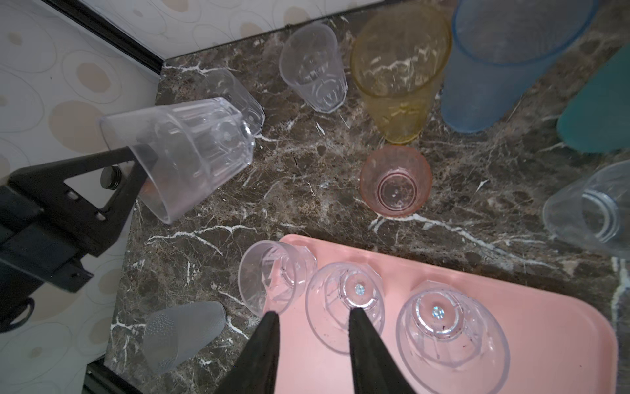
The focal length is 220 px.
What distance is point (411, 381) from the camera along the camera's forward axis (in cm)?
24.7

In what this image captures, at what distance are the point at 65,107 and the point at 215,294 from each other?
1.635ft

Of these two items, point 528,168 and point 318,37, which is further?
point 318,37

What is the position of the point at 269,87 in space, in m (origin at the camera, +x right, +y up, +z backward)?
(-0.087, 0.194, -0.425)

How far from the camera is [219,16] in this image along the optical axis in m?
0.459

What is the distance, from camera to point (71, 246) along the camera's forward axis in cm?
14.6

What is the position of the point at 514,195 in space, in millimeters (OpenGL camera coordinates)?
(232, -1, -257)

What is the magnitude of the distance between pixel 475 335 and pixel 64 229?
38.9 cm

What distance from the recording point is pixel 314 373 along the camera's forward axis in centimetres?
31.4

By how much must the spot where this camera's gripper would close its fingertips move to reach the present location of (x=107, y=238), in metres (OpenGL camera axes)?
(-0.159, 0.019, -0.076)

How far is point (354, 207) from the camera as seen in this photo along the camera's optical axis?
0.328 meters

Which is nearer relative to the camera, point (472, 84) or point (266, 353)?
point (266, 353)

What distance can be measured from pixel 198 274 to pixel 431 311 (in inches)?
15.88

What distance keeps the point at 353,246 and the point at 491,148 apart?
0.687ft

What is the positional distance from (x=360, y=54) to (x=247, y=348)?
23.3 cm

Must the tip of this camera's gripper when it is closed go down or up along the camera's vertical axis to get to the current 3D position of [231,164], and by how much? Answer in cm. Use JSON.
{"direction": "up", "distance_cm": 7.6}

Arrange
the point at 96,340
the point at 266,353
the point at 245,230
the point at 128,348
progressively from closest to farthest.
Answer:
the point at 266,353, the point at 245,230, the point at 128,348, the point at 96,340

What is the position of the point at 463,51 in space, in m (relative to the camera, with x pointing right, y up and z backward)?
(0.114, 0.103, -0.168)

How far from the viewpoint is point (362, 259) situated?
310mm

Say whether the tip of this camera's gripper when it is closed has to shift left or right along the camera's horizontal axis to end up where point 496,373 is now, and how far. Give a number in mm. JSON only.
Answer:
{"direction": "right", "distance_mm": 147}

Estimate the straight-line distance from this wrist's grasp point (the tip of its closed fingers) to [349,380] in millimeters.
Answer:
276

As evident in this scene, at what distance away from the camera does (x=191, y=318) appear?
12.90 inches

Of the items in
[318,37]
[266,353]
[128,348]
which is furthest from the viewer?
[128,348]

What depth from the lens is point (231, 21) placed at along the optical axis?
466mm

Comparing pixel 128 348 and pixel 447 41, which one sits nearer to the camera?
pixel 447 41

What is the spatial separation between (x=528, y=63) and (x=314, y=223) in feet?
0.913

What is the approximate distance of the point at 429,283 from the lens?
0.273 metres
